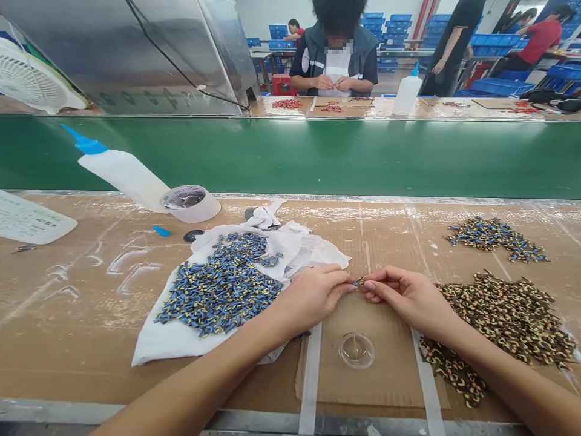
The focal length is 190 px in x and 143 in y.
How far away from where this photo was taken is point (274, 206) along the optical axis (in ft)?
1.403

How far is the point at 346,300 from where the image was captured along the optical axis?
0.266m

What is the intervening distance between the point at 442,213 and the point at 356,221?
186mm

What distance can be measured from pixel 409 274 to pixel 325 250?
0.138 m

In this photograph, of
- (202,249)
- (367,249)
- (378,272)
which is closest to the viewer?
(378,272)

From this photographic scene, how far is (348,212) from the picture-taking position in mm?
386

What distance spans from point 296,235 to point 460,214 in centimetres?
34.2

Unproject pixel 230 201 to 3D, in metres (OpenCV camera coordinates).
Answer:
(-0.128, -0.049, 0.462)

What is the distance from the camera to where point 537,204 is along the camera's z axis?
1.082 ft

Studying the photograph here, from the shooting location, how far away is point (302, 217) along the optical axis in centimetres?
39.5

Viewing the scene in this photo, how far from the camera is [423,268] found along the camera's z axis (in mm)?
278

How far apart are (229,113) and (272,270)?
36.32 inches

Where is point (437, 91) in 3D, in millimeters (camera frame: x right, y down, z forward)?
(1559, -1807, 1784)

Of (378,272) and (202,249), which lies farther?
(202,249)

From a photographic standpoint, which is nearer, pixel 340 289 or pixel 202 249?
pixel 340 289

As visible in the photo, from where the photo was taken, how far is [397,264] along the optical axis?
29.3cm

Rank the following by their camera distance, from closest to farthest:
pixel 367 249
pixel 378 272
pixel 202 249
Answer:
pixel 378 272 < pixel 367 249 < pixel 202 249

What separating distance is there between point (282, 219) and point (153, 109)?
0.965m

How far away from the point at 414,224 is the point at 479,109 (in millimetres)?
994

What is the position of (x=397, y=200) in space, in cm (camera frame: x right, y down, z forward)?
(24.1, -5.4, 39.7)

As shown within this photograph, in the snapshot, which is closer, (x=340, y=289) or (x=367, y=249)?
(x=340, y=289)

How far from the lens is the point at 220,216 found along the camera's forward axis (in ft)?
1.419

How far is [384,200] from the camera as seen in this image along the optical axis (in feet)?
1.325
